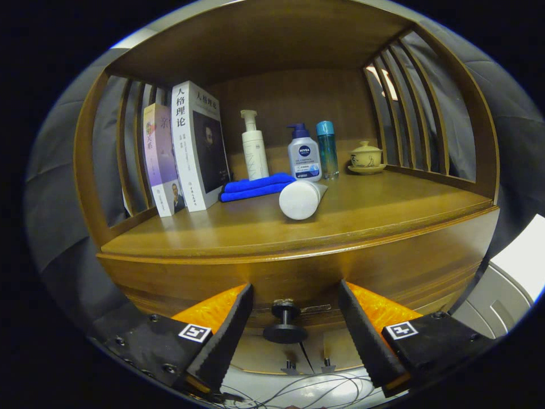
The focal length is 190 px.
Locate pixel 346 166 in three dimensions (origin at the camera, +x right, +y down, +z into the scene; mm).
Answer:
(188, -115, 448)

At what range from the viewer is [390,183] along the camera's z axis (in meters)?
0.257

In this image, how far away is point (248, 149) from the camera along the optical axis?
1.190 ft

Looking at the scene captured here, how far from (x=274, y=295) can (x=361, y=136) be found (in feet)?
1.528

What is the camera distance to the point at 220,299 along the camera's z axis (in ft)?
0.369

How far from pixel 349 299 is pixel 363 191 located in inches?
7.28

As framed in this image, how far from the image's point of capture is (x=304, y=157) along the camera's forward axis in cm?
34.4

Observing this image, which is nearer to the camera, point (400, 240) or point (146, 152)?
point (400, 240)

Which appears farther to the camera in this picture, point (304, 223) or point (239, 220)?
point (239, 220)

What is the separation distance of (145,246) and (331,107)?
0.509m

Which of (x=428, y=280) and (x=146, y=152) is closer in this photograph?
(x=428, y=280)

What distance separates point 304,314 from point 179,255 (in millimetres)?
132

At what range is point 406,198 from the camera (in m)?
0.179

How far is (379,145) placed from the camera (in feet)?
1.339

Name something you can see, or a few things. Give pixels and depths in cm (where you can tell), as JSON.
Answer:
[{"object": "tube", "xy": [301, 199], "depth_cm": 16.5}, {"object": "drawer knob", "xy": [284, 324]}, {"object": "countertop", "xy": [383, 216], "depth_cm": 14.7}]

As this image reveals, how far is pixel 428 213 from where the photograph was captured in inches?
4.97

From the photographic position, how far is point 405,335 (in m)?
0.044

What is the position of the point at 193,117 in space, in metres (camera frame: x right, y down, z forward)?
(-0.140, -0.170, 0.266)
